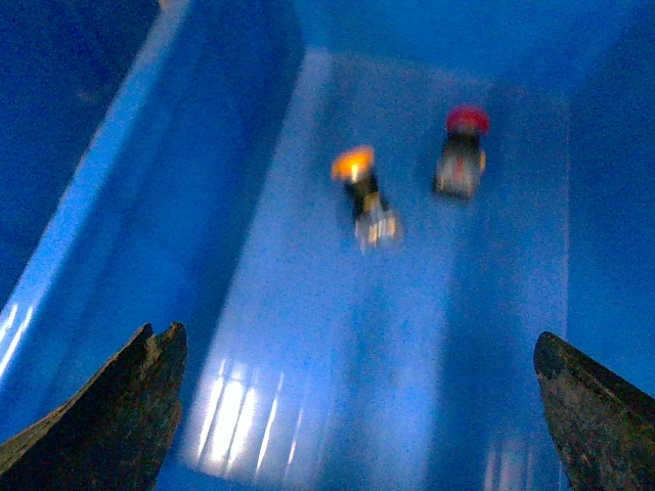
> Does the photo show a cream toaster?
no
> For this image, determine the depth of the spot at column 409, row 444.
around 29.8 centimeters
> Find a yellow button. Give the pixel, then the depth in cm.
column 363, row 195, 34.6 centimeters
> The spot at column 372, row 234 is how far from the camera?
around 34.9 centimeters
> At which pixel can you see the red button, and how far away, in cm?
column 463, row 153, 35.7 centimeters
